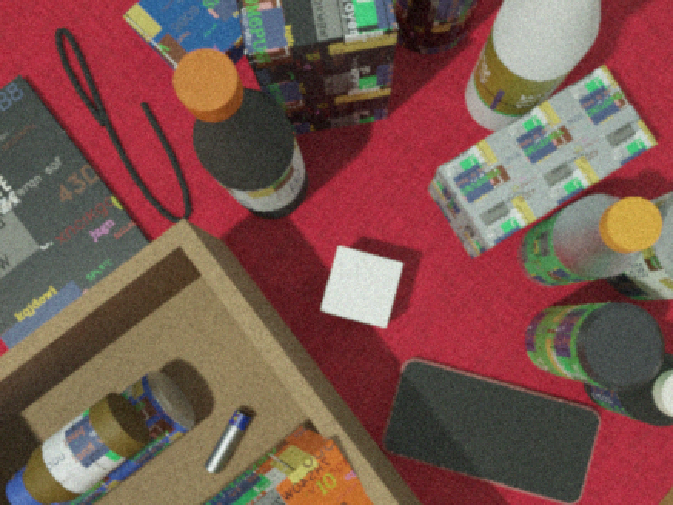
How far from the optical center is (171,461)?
521 mm

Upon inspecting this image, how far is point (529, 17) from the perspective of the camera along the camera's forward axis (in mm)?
384

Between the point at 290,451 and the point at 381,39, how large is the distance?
0.257 m

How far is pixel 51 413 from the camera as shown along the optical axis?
52.9cm

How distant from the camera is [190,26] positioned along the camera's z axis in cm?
53.0

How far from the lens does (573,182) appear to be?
457 mm

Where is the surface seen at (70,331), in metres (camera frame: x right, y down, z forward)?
(-0.169, 0.051, 0.424)

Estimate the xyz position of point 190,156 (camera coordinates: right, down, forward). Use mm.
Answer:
(-119, -78, 550)

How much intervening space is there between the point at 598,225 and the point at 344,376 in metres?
0.233

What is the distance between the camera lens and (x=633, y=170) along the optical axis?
1.753ft

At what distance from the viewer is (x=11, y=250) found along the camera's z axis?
53.8cm

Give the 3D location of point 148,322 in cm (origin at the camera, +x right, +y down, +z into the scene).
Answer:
(-15.0, 5.6, 53.3)

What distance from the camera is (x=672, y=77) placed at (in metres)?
0.541

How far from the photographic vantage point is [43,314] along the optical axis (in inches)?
20.92

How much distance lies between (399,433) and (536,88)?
27.2 cm
